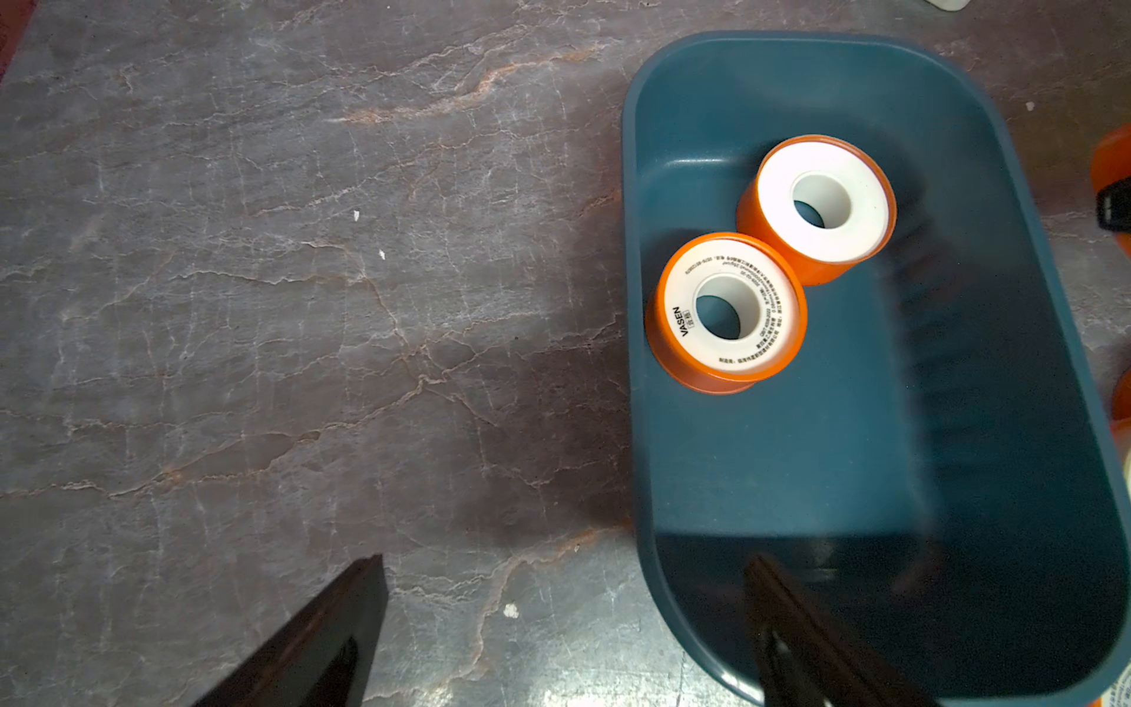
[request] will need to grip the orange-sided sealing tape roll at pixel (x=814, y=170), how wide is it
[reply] Approx. 0.07 m.
